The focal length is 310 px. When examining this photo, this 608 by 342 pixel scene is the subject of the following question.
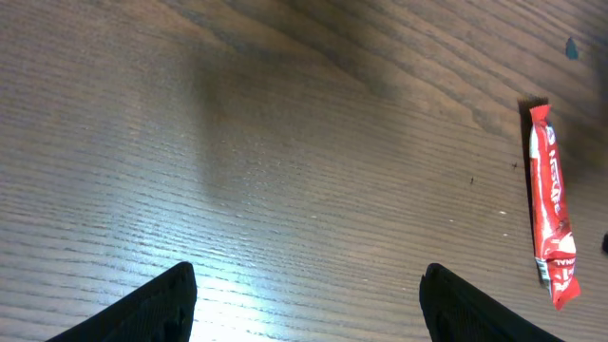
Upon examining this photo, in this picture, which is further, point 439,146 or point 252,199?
point 439,146

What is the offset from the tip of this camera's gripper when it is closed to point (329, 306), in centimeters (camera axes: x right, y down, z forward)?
(1.6, 5.6, 10.8)

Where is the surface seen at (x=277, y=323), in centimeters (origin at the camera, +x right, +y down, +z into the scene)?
(-1.8, 9.7, 19.7)

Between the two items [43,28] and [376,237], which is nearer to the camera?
[43,28]

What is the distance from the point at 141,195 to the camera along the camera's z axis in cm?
17.0

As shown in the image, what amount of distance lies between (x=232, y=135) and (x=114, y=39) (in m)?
0.08

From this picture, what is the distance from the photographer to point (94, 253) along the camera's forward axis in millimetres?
167

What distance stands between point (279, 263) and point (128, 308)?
0.433ft

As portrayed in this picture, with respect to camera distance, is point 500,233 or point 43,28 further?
point 500,233

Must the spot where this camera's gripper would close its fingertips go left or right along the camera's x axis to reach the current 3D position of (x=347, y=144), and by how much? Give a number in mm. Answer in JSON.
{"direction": "right", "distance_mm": 27}

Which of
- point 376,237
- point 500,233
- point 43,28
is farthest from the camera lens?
point 500,233

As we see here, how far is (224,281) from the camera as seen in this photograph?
186 millimetres

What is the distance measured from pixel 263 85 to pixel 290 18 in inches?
1.66

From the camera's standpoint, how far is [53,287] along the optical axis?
164 mm

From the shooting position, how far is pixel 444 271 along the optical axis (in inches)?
3.33

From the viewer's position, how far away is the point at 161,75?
0.17m

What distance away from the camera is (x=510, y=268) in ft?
0.78

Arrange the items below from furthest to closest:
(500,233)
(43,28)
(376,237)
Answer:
(500,233) > (376,237) > (43,28)

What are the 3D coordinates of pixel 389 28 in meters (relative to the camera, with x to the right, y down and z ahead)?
(0.052, -0.090, 0.193)

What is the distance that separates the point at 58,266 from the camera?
164 millimetres

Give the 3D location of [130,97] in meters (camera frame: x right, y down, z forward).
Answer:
(-0.094, -0.039, 0.163)

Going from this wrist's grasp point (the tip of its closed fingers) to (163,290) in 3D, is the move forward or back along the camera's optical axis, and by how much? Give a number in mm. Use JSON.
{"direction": "back", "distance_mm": 17}

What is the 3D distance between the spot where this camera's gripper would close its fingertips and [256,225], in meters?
0.10

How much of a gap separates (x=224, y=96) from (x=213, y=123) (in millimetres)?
16

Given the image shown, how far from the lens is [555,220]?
232mm

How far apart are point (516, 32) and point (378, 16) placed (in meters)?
0.11

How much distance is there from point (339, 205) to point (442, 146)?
0.271 ft
